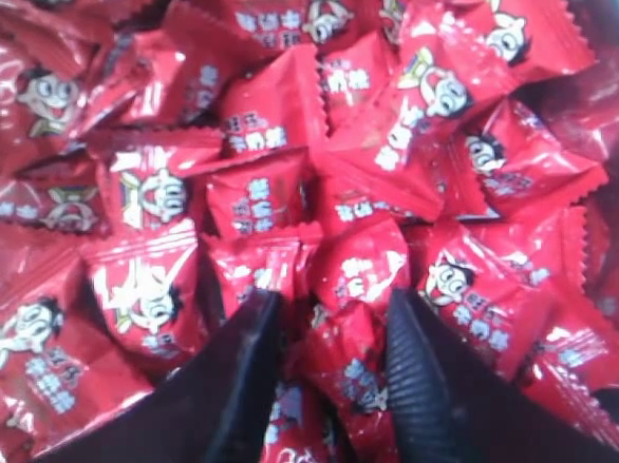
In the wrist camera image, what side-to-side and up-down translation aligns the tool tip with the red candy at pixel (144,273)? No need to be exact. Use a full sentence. The in-plane displacement between the gripper axis and the red candy at pixel (144,273) amounts to 4 cm left and 1 cm up.
